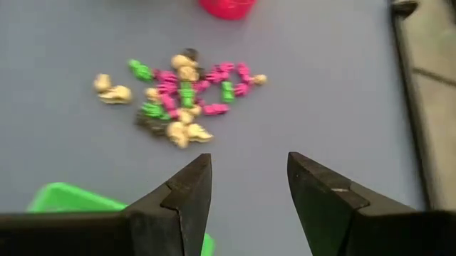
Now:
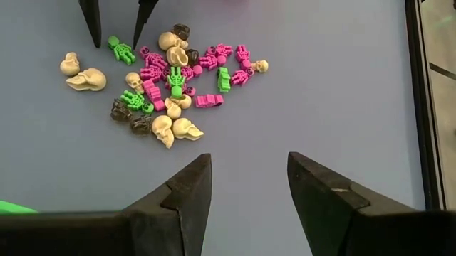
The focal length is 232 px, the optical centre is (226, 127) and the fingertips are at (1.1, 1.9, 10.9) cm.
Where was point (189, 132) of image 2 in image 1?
[198, 135]
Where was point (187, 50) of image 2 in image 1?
[195, 68]
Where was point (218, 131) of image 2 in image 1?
[225, 134]
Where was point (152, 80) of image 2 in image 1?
[167, 94]
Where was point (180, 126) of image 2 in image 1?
[191, 130]
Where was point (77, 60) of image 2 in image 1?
[106, 79]
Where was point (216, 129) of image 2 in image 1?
[224, 133]
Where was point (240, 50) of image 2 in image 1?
[240, 67]
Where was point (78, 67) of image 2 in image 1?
[107, 84]
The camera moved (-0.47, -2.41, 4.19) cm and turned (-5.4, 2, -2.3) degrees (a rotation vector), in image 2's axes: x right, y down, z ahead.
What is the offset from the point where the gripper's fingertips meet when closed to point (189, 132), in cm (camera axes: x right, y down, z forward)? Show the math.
Same point in image 1: (198, 135)
Lens distortion: small
Corrected for the turn = (198, 135) rotated by (5.4, -2, 2.3) degrees = (190, 112)
Disparity in y = 112 − 132 = -20 px
Pixels from centre = 112 − 127 = -15 px
Depth = (focal length × move down − pixels from centre × move ahead) / disparity = (232 × (-2.41) − (-15) × 4.19) / (-20) = (-559.12 − (-62.85)) / (-20) = -496.27 / (-20) = 24.8 cm
Right of the camera = (x − centre x) × depth / focal length = (189 − 226) × 24.8 / 232 = -4.0 cm
Down from the camera = (y − centre y) × depth / focal length = (132 − 127) × 24.8 / 232 = 0.5 cm
From the fingertips = (right, down, depth) − fingertips = (-4.0, 0.5, 24.8) − (1.1, 1.9, 10.9) = (-5.1, -1.4, 13.9) cm
If I closed now, would that point be between the fingertips? no
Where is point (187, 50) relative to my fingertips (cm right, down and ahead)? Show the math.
Same point in image 1: (195, 68)
Lens distortion: small
Corrected for the turn = (195, 68) rotated by (5.4, -2, 2.3) degrees = (189, 42)
Disparity in y = 42 − 50 = -8 px, too small to triangulate
Estimated depth ≈ 27.7 cm
Right of the camera = (x − centre x) × depth / focal length = (187 − 226) × 27.7 / 232 = -4.7 cm
Down from the camera = (y − centre y) × depth / focal length = (50 − 127) × 27.7 / 232 = -9.2 cm
From the fingertips = (right, down, depth) − fingertips = (-4.7, -9.2, 27.7) − (1.1, 1.9, 10.9) = (-5.8, -11.1, 16.8) cm
If I closed now, would that point be between the fingertips? no
